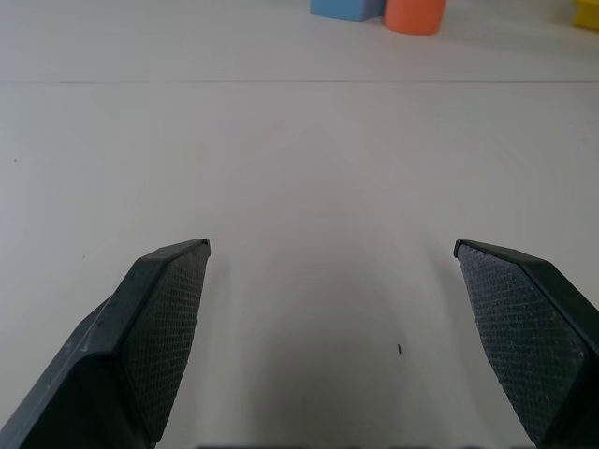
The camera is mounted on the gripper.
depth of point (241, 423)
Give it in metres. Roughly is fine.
0.09 meters
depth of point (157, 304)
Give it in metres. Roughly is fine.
0.07 meters
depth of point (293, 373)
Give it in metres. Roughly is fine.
0.10 meters
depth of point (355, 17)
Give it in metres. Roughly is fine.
0.32 meters
